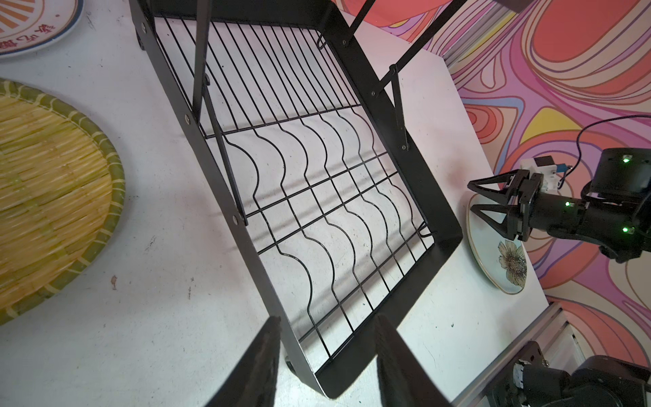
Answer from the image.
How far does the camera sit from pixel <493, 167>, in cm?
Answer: The depth is 68.1 cm.
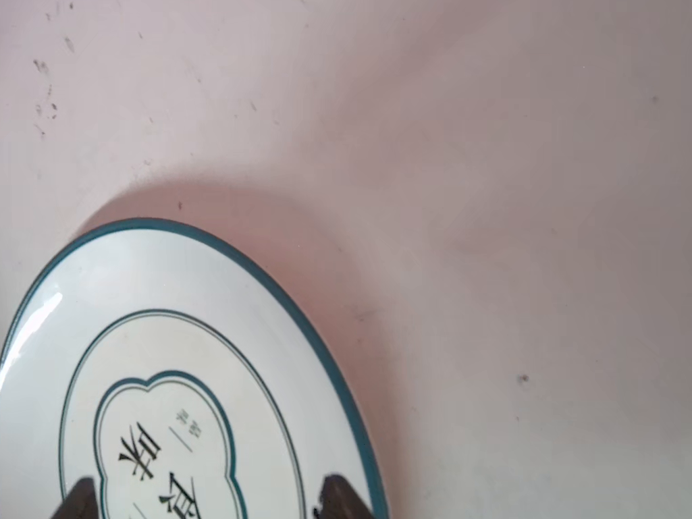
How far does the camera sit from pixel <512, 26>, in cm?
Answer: The depth is 15.6 cm.
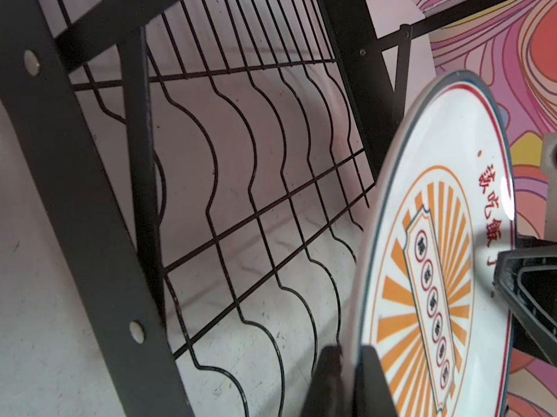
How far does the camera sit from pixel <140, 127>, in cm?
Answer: The depth is 13.0 cm.
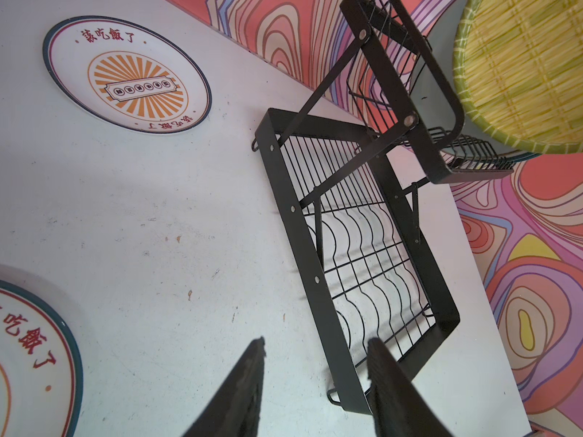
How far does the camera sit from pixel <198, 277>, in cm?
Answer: The depth is 30.5 cm.
